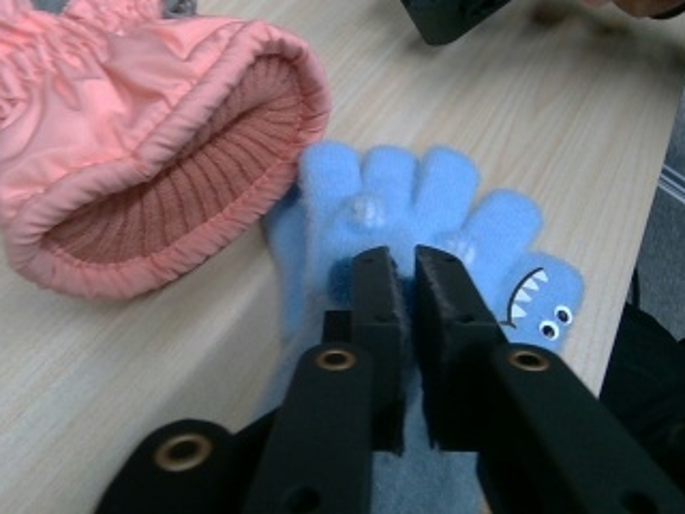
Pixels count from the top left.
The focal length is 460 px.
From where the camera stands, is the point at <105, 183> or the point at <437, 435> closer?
the point at <437, 435>
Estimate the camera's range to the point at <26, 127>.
109 mm
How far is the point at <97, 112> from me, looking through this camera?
110 mm
